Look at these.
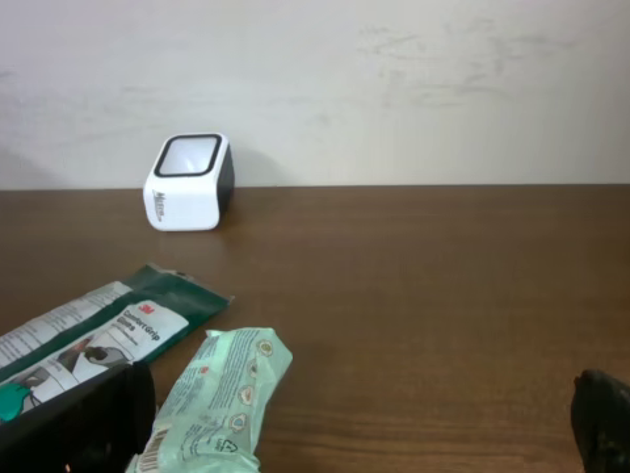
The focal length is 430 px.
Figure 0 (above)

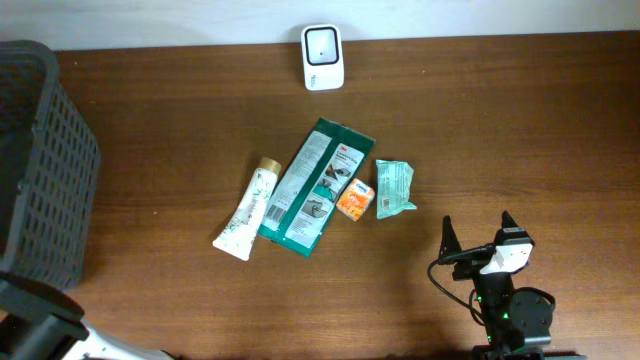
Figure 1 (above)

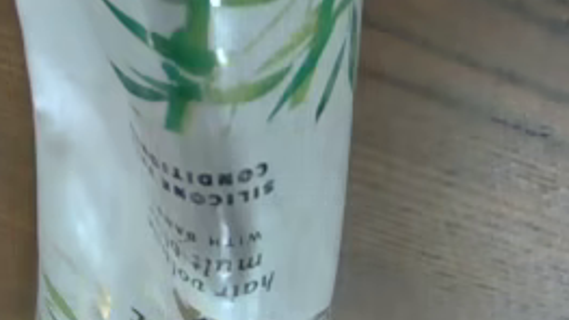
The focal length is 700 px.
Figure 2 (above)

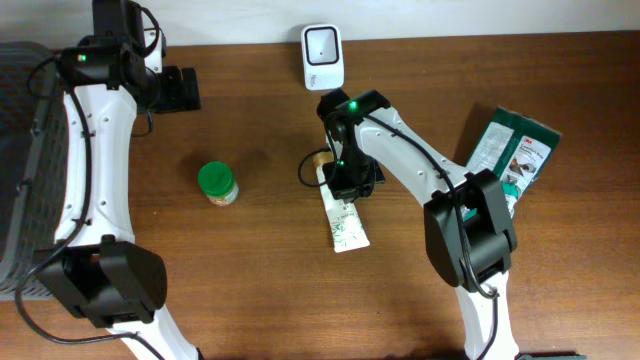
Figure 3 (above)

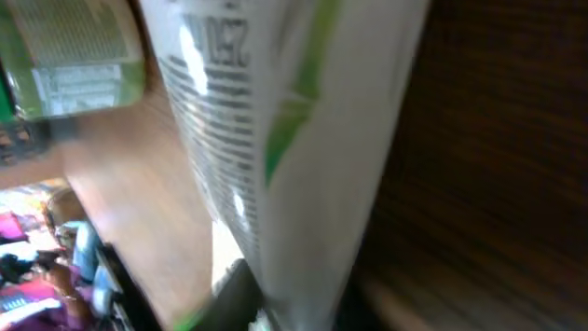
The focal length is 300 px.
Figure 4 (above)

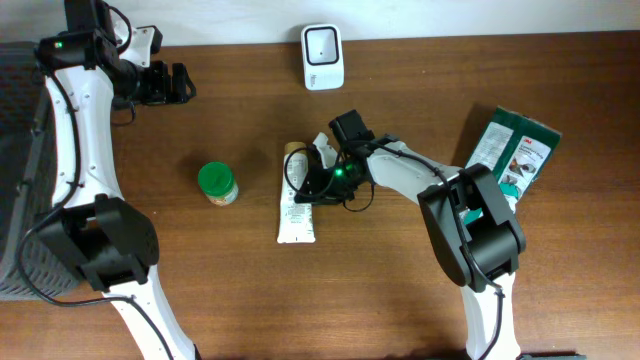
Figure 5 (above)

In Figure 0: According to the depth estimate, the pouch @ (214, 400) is 10.5 inches from the camera.
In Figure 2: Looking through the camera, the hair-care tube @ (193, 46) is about 3.4 inches away.
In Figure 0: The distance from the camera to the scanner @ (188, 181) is 20.4 inches.
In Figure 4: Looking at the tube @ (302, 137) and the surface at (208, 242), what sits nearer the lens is the tube @ (302, 137).
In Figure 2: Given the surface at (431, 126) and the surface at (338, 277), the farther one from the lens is the surface at (338, 277).
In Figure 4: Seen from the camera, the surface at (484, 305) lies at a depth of 2.7 inches.
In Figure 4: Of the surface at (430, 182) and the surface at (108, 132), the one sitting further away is the surface at (108, 132).
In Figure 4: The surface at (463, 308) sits 2.8 inches from the camera.
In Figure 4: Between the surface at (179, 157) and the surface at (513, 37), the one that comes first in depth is the surface at (513, 37).
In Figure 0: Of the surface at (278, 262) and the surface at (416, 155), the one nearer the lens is the surface at (278, 262).
